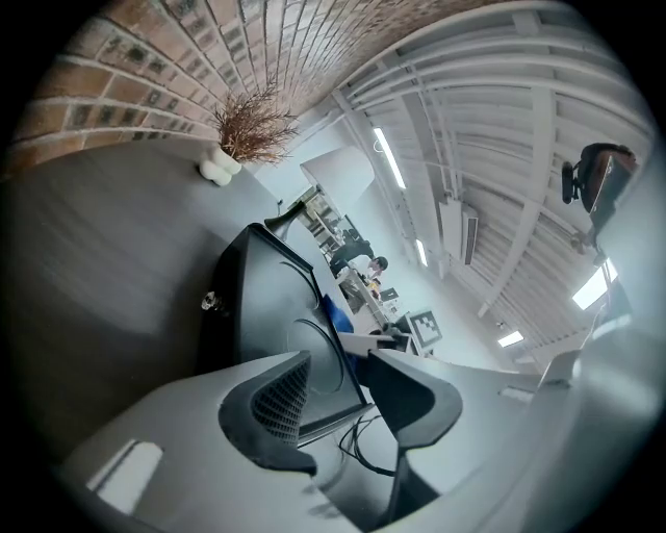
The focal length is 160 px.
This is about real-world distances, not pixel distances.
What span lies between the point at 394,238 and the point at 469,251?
2.348 m

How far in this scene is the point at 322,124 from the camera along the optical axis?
252.1 cm

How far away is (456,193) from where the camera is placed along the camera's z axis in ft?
6.310

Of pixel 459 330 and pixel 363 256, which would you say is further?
pixel 459 330

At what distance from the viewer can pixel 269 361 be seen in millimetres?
85

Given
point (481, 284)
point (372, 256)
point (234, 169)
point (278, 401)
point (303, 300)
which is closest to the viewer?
point (278, 401)

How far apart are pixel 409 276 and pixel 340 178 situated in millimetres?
4614

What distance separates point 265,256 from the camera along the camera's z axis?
7.99 inches

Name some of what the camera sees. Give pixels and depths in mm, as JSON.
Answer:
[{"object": "tray", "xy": [274, 303], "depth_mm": 161}]

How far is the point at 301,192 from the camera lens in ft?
10.915

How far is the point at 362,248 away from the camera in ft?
8.046

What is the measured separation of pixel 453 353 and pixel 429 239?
3.067 metres

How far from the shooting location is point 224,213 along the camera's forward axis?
11.67 inches

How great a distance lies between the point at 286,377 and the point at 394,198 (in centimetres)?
411.2

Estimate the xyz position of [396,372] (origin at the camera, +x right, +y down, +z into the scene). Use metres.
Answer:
(0.035, 0.060, 0.078)

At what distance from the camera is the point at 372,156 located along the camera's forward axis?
278.1 cm

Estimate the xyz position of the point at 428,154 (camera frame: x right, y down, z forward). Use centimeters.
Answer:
(140.5, -174.8, 190.3)

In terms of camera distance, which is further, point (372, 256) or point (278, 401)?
point (372, 256)
